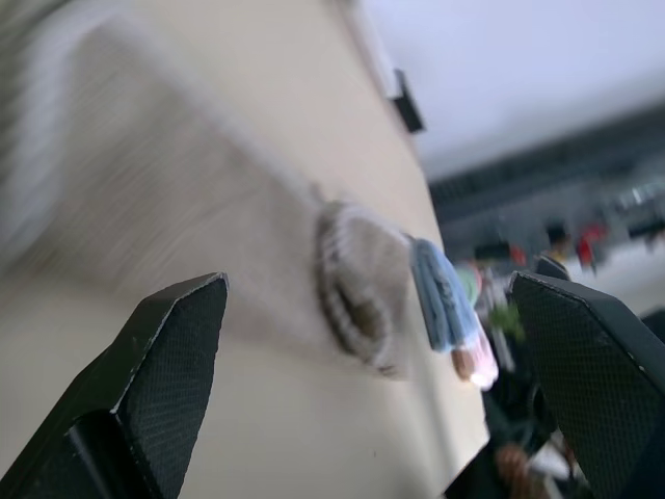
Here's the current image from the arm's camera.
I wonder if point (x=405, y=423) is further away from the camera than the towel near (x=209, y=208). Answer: Yes.
